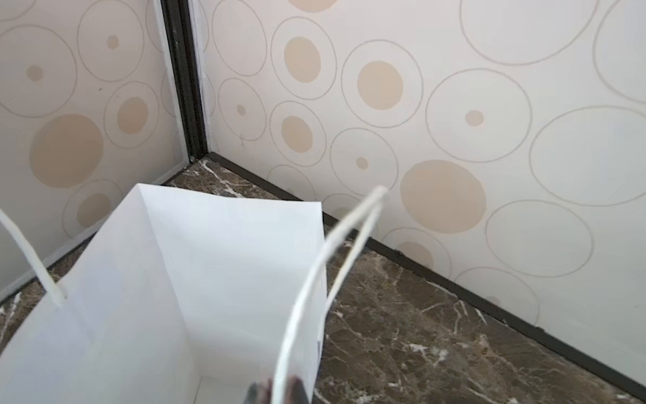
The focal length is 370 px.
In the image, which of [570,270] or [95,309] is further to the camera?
[570,270]

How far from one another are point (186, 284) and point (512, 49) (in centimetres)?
35.5

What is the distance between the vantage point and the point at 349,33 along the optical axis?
17.17 inches

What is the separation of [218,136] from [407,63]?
1.241ft

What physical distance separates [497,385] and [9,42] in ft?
2.158

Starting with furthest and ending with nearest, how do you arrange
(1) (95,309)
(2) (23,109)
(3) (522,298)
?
1. (3) (522,298)
2. (2) (23,109)
3. (1) (95,309)

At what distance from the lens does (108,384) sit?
20.2 cm

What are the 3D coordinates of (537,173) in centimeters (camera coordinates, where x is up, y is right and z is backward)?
(2.9, 22.5, -42.3)

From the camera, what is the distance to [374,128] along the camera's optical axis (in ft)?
1.610

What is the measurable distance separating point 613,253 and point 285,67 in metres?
0.431

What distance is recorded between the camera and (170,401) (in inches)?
11.54

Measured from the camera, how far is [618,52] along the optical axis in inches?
13.15

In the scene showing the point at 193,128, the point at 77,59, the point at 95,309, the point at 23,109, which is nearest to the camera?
the point at 95,309

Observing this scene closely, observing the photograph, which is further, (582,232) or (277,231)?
(582,232)

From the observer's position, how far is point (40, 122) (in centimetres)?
42.8

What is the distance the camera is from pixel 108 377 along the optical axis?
7.94 inches

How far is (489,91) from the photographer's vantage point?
1.308ft

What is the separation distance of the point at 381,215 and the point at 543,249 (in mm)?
198

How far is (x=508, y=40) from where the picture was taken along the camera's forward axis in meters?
0.366

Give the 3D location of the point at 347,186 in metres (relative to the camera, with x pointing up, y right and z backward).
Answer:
(0.023, 0.035, -0.566)

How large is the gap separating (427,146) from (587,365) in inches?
12.19

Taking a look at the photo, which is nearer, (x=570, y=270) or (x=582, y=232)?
(x=582, y=232)

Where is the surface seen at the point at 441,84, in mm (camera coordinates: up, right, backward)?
(122, 127, -418)
